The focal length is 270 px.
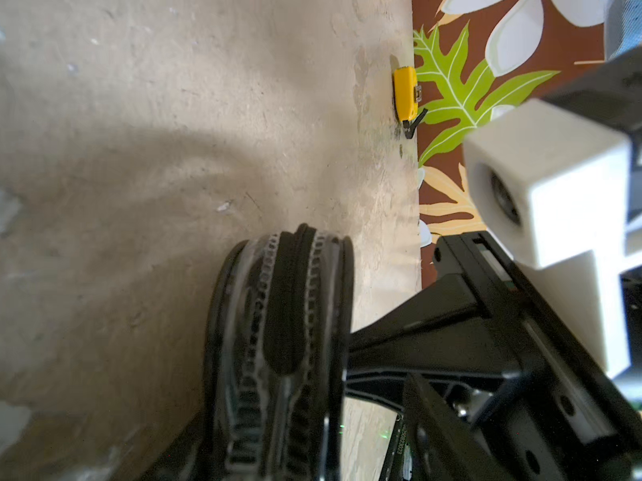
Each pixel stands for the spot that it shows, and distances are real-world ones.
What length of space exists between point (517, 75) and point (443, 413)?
0.58 metres

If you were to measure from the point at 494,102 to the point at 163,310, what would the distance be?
0.59 metres

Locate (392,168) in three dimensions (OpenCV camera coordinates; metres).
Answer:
(0.090, -0.085, 0.337)

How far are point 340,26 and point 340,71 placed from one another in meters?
0.03

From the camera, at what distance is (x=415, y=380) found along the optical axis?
8.4 centimetres

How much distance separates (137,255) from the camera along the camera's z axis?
80 mm

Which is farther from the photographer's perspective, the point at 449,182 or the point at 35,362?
the point at 449,182

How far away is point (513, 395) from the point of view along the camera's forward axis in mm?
102

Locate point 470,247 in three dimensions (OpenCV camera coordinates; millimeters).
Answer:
(76, 3, 136)

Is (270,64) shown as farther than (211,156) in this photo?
Yes

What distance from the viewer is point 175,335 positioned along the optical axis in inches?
3.57

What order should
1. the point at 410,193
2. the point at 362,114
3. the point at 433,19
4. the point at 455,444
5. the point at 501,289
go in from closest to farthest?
1. the point at 455,444
2. the point at 501,289
3. the point at 362,114
4. the point at 410,193
5. the point at 433,19

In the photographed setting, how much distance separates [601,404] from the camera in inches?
3.31

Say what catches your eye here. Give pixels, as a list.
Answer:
- black-rimmed pouch (249, 333)

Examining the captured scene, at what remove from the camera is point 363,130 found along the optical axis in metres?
0.24

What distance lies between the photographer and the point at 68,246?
6.7cm

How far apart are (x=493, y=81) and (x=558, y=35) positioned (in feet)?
0.32

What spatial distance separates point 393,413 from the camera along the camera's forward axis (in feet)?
0.28
